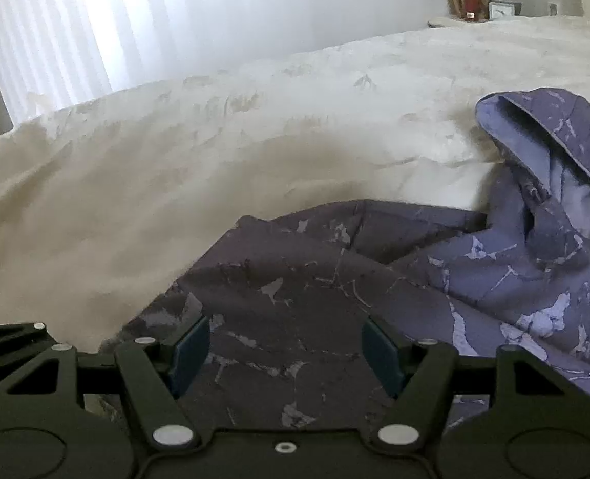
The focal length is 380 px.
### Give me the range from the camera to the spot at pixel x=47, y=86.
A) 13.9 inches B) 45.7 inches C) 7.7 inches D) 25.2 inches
B) 45.7 inches

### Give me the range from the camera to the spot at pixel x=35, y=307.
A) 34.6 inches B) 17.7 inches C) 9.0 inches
C) 9.0 inches

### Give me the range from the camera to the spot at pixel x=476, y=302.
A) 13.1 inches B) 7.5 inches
B) 7.5 inches

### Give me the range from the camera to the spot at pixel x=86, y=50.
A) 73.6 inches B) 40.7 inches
B) 40.7 inches

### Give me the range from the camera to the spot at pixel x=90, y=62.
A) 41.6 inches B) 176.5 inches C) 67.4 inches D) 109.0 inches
A) 41.6 inches

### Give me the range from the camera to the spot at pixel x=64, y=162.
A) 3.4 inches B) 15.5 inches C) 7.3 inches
B) 15.5 inches

